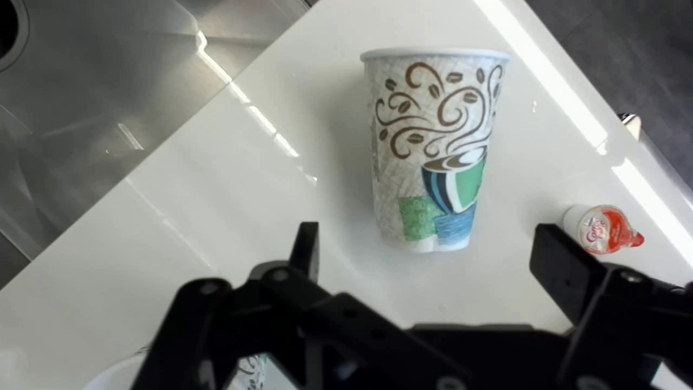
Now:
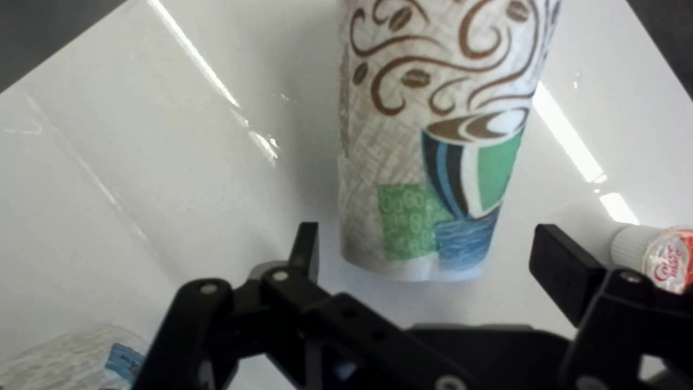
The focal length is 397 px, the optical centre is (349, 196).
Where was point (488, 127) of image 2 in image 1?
[460, 161]
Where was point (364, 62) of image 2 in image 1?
[385, 128]
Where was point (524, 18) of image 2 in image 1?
[474, 100]
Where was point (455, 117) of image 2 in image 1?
[439, 158]
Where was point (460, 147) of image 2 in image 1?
[444, 174]
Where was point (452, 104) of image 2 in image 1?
[437, 151]
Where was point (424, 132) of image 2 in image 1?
[422, 167]
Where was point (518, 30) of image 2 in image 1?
[472, 107]
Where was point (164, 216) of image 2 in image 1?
[258, 222]
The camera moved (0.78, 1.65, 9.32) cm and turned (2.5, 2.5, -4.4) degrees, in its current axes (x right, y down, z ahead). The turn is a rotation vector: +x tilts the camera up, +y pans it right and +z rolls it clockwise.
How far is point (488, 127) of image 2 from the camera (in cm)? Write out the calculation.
Match in image 1: (460, 161)
Lens distortion: small
Without the rotation = (460, 161) rotated by (-2.5, -2.5, 4.4) degrees = (443, 187)
Shift in y = 187 − 127 = 60 px
Pixels from centre = 187 − 196 = -9 px
Depth = (focal length × move down − pixels from centre × move ahead) ÷ shift = (397 × 1.65 − (-9) × 9.32) ÷ 60 = (655.05 − (-83.88)) ÷ 60 = 738.93 ÷ 60 = 12.3 cm
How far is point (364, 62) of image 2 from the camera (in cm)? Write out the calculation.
Match in image 1: (385, 128)
Lens distortion: small
Without the rotation = (385, 128) rotated by (-2.5, -2.5, 4.4) degrees = (372, 148)
Shift in y = 148 − 62 = 86 px
Pixels from centre = 148 − 196 = -48 px
Depth = (focal length × move down − pixels from centre × move ahead) ÷ shift = (397 × 1.65 − (-48) × 9.32) ÷ 86 = (655.05 − (-447.36)) ÷ 86 = 1102.41 ÷ 86 = 12.8 cm
